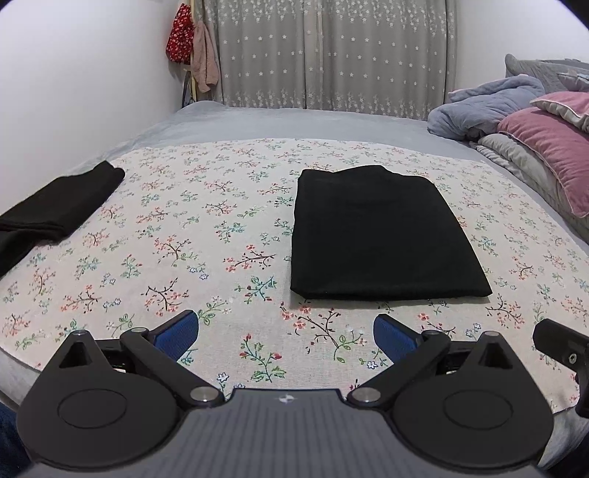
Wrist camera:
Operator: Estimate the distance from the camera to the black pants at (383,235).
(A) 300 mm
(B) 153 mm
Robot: (A)
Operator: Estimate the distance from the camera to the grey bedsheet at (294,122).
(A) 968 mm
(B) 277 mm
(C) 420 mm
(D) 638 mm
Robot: (A)
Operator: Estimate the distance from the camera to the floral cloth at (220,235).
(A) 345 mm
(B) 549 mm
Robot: (A)
